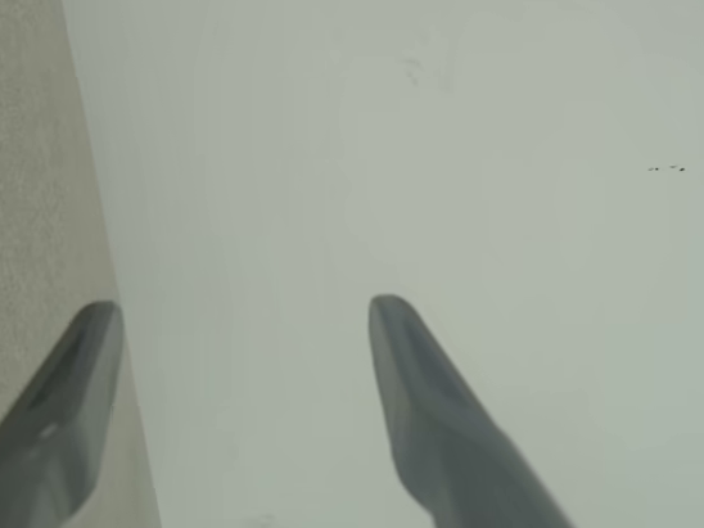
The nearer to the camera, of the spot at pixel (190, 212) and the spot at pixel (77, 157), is the spot at pixel (77, 157).
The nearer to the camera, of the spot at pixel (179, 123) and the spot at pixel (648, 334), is the spot at pixel (179, 123).
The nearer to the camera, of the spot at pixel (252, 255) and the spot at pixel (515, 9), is the spot at pixel (515, 9).
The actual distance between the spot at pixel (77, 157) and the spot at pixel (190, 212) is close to 300 mm.
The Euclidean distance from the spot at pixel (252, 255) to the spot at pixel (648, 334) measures 473 mm.
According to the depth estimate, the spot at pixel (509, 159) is 639 mm from the camera.
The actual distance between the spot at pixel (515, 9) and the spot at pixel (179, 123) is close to 315 mm.
